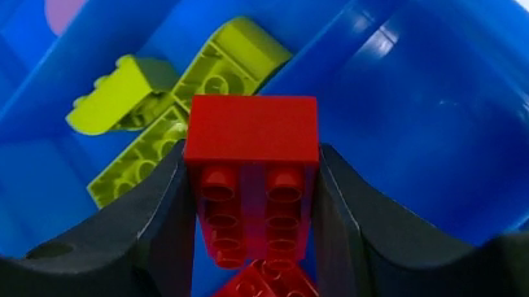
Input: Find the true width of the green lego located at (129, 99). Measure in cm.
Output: 3.1 centimeters
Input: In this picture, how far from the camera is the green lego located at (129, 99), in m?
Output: 0.229 meters
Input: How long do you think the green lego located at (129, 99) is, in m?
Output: 0.048 meters
